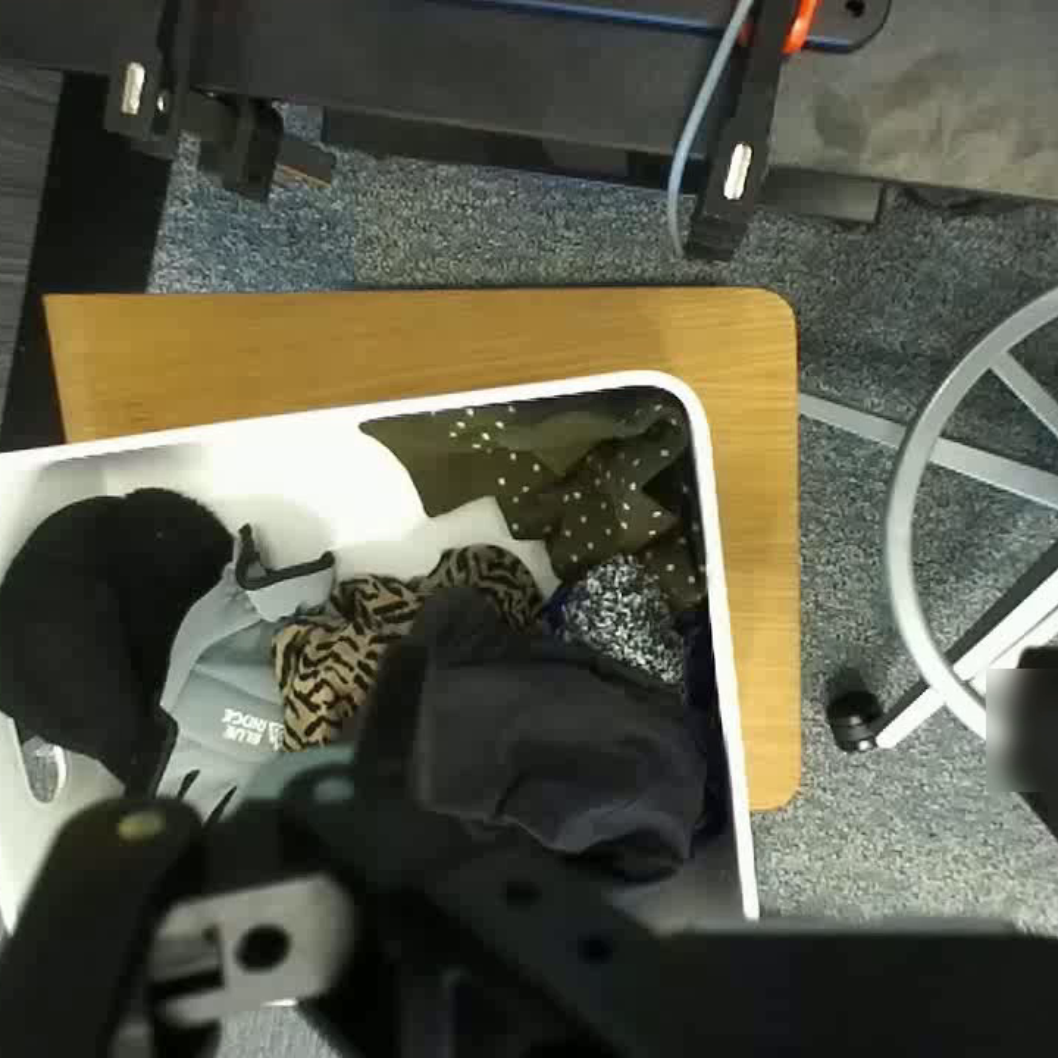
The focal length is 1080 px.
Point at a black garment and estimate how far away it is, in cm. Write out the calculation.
Pixel: (124, 556)
Edges: (56, 744), (135, 491)
Apparent size = √((135 - 56)² + (744 - 491)²) = 265 px
Physical size ≈ 14.6 cm
Depth = focal length · physical size / apparent size = 1080 · 14.6 / 265 = 59.5 cm
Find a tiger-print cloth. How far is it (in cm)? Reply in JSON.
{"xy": [332, 644], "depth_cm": 60.6}
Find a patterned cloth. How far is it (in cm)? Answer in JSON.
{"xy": [573, 457], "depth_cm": 55.7}
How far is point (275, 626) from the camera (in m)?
0.621
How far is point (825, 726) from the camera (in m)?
1.352
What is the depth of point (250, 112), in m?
0.492
